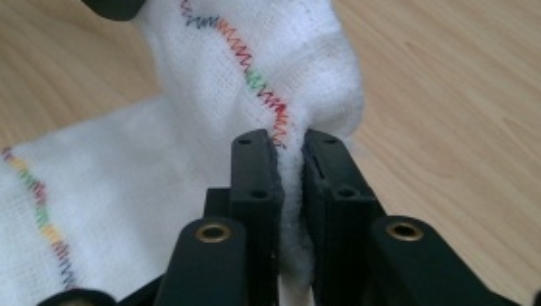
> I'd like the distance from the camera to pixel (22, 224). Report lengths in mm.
172 mm.
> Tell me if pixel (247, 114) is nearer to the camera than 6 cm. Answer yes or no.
No.
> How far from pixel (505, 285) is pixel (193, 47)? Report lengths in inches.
6.6 in.
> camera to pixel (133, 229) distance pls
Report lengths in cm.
17.8 cm.
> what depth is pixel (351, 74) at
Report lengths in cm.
9.5 cm.
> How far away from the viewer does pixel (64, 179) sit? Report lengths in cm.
18.6 cm.
